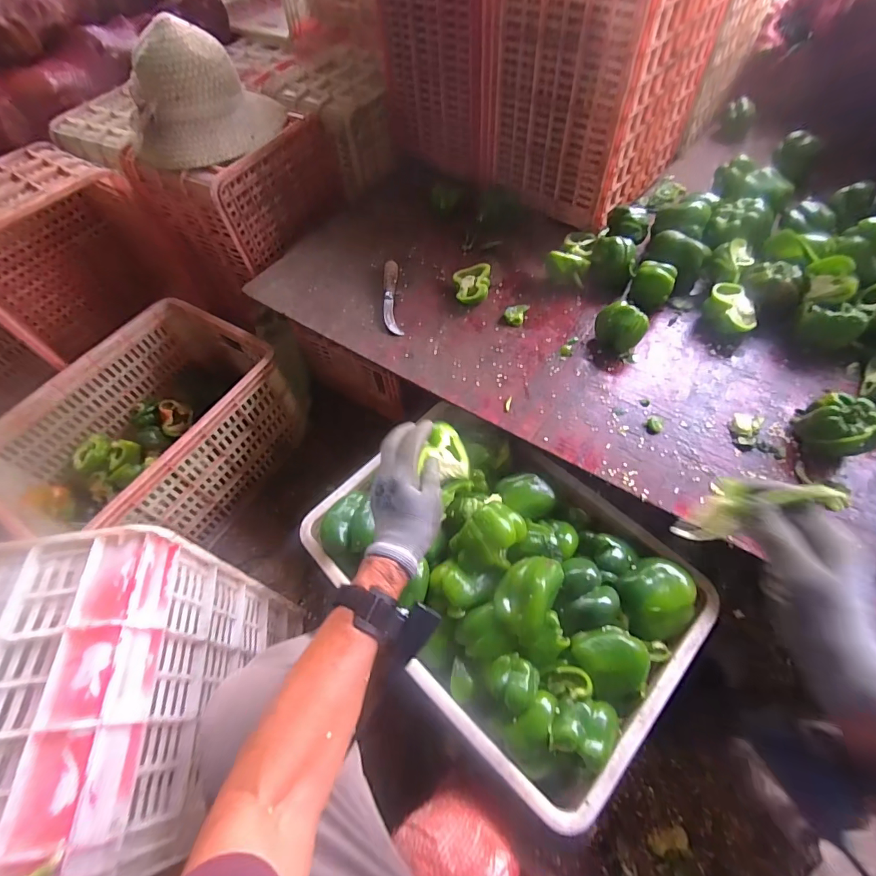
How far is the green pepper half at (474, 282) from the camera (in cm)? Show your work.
Edges: (473, 265), (473, 305)
True span parallel to the image plane: about 7.6 cm
Span in pixels = 305 - 265 = 40 px
Focal length: about 430 px
Distance = focal length * true span / span in pixels = 430 * 7.6 / 40 = 81.7 cm
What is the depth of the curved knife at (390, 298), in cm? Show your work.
Edges: (389, 260), (395, 336)
True span parallel to the image plane: about 14.4 cm
Span in pixels = sqrt((395 - 389)^2 + (336 - 260)^2) = 76 px
Distance = focal length * true span / span in pixels = 430 * 14.4 / 76 = 81.5 cm
